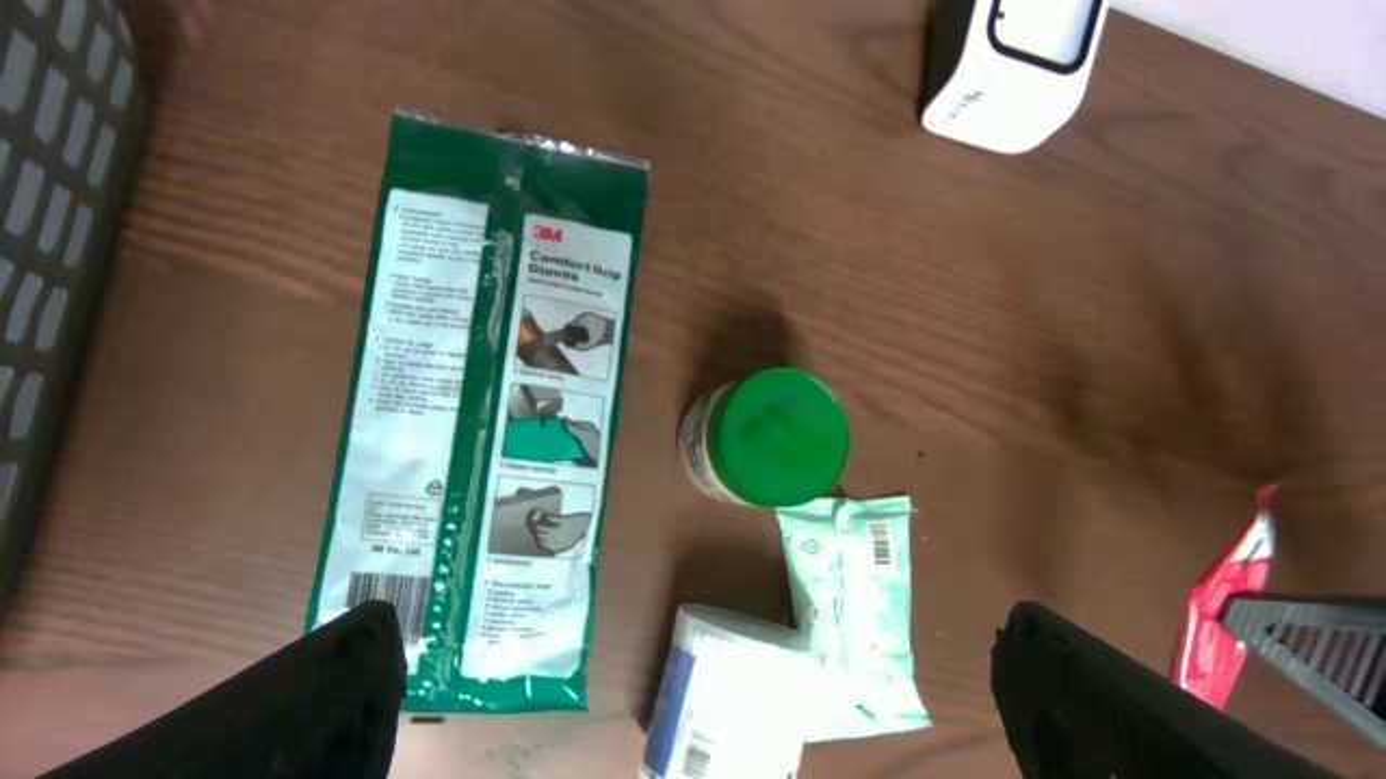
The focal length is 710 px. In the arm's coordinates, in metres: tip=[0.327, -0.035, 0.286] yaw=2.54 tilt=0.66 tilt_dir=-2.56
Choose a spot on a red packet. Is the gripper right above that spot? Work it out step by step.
Red packet: at (1209, 656)
Spot straight below the gripper: (537, 532)
Error right in the picture ≈ 0.297 m
Error up in the picture ≈ -0.052 m
Picture right, in the arm's axes = (cos(yaw), sin(yaw)) = (cos(2.54), sin(2.54)) = (-0.824, 0.566)
Picture up, in the arm's axes = (-sin(yaw), cos(yaw)) = (-0.566, -0.824)
Move = error right * picture right + error up * picture up = 0.297 * (-0.824, 0.566) + (-0.052) * (-0.566, -0.824) = (-0.215, 0.211) m
Target = tip + move = (0.327, -0.035) + (-0.215, 0.211) = (0.112, 0.176) m
Distance to move = sqrt((-0.215)^2 + 0.211^2) = 0.301 m
Lined up (within 0.02 m)? 0.301 >= 0.02, so no
